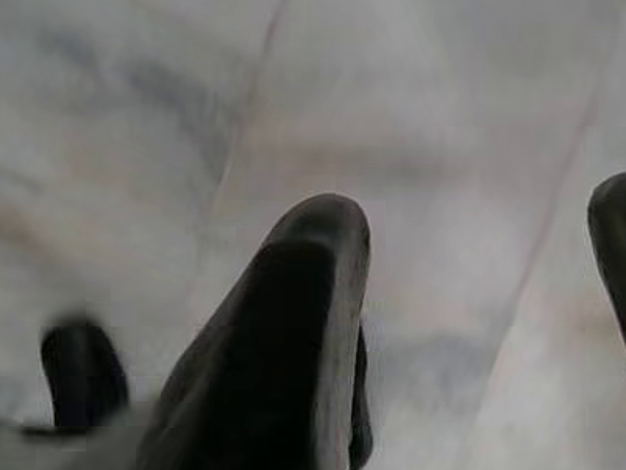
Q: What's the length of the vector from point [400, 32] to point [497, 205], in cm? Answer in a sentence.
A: Taking depth into account, point [400, 32] and point [497, 205] are 19.1 centimeters apart.
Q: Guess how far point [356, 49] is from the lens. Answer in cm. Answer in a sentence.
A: Point [356, 49] is at a depth of 59.8 centimeters.
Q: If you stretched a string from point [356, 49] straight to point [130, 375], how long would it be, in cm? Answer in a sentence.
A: Point [130, 375] lies at a distance from point [356, 49] of about 39.5 centimeters.
